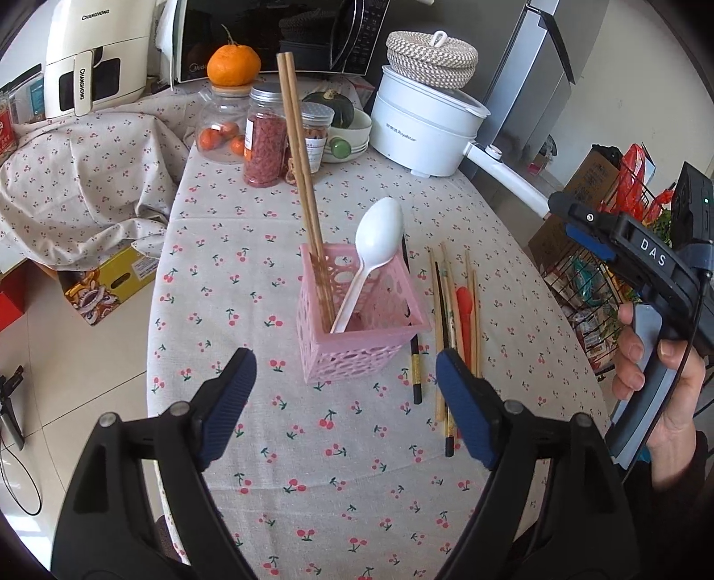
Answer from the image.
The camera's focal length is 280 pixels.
Guess how far the spot at (335, 344) is from the lens.
That's 16.0 cm.
How far off is the spot at (429, 348) from whoever took this picture?
Depth: 27.9 cm.
What's the length of the vector from the spot at (124, 163) to the spot at (442, 225)?
Close to 58.1 cm.
If you stretched a string from the spot at (429, 348) straight to the spot at (251, 250), how long would it be?
It comes to 22.5 cm.
What is the depth value of the spot at (483, 91)?
It's roughly 49.8 cm from the lens.
Looking at this photo, is the spot at (442, 225) or the spot at (251, 250) farther from where the picture was taken?
The spot at (442, 225) is more distant.
need distance the spot at (483, 91) to the spot at (335, 344)
Around 70.2 cm, point to point.
So how much further back is the spot at (124, 163) than the spot at (192, 419), then?
I'd say 27.9 cm.
